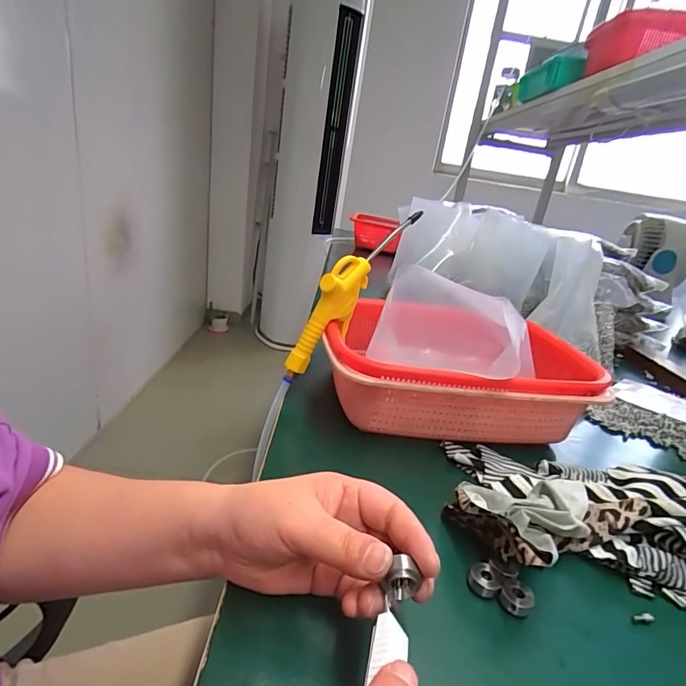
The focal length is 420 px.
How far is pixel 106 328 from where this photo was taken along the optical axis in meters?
1.635

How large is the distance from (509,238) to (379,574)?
650 mm

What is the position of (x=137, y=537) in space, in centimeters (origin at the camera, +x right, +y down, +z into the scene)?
(-12.5, 11.8, 25.6)

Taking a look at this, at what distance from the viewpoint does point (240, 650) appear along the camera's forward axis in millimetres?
218

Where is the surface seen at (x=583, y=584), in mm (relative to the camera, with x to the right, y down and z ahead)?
(167, 168, 293)

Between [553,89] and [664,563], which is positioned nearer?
[664,563]

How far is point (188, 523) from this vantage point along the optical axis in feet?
0.811

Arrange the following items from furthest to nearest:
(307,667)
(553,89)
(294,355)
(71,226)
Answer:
(71,226) → (553,89) → (294,355) → (307,667)

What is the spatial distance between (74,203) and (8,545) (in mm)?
1585

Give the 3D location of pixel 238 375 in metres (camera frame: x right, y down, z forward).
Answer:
(-0.594, 0.185, 2.402)

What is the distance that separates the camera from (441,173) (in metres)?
2.707

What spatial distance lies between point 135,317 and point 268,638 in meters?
1.711

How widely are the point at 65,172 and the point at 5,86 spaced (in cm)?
27.4

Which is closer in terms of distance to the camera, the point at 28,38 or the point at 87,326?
the point at 28,38

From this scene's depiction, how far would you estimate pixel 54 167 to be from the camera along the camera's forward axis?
57.04 inches

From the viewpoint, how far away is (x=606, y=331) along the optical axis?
0.687 m

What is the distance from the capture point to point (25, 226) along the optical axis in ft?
5.108

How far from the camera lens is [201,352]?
8.174 ft

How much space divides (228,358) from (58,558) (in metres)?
2.269

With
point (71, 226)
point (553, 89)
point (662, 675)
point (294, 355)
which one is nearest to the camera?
point (662, 675)

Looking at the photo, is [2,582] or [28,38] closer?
[2,582]

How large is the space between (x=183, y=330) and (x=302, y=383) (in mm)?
2127

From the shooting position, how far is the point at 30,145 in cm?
142.8
